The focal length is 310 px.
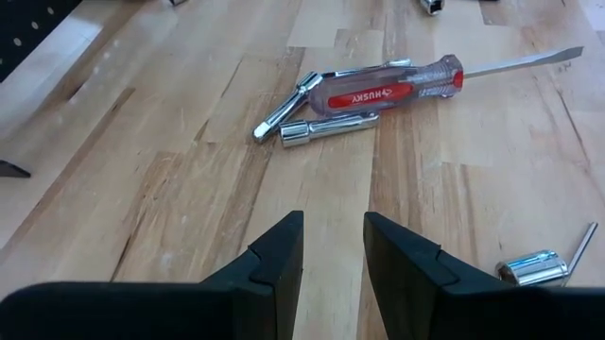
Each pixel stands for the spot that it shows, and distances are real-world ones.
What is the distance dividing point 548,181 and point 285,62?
214 mm

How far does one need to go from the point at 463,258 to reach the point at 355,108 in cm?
11.5

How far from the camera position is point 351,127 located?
0.214m

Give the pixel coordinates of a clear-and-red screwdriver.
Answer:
(397, 85)

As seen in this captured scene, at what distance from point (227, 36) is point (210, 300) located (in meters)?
0.315

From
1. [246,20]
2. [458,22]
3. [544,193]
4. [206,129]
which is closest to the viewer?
[544,193]

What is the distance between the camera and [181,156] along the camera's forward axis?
220 mm

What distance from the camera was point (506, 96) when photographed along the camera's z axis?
0.746ft

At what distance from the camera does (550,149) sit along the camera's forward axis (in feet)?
0.649

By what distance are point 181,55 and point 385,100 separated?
0.201 m

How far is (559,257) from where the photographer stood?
14.6 centimetres

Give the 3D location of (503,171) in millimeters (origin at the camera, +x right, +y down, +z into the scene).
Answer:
(125, -1, 192)

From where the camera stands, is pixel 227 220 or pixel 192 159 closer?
pixel 227 220

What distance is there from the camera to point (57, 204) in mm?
205

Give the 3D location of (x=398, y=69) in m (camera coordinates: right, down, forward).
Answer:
(0.066, -0.073, 0.216)

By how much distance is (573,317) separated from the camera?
0.035 meters

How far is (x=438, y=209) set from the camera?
181 mm
